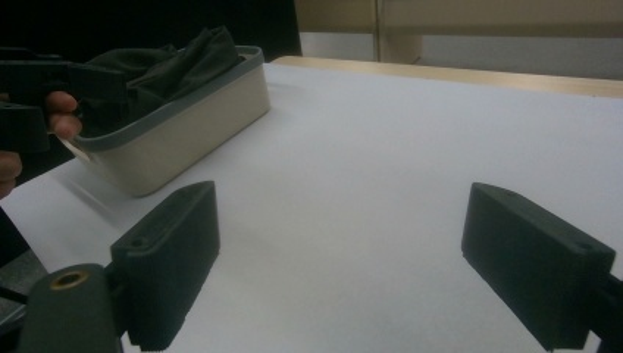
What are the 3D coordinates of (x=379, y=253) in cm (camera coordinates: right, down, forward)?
(5.7, 6.2, 26.2)

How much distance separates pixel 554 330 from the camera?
65 mm

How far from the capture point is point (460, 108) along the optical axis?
41.3cm

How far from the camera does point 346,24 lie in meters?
1.79

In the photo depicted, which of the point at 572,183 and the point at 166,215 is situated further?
the point at 572,183

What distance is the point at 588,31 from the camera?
49.41 inches

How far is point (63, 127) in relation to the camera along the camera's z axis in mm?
236

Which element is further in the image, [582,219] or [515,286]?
[582,219]

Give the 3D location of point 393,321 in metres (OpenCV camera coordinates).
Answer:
(0.057, 0.098, 0.217)

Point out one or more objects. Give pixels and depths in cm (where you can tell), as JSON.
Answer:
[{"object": "cloth", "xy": [174, 59]}, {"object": "bin", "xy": [187, 125], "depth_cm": 38.9}]

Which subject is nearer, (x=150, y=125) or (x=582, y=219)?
(x=582, y=219)

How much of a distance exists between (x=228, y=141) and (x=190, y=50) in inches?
4.90

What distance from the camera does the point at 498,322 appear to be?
0.673 feet

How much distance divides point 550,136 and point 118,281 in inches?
16.19

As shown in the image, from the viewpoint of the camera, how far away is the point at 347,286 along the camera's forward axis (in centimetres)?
24.4

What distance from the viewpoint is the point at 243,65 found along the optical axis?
428 millimetres

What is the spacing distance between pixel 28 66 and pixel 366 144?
1.023 feet

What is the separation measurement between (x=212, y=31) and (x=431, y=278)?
0.37 meters
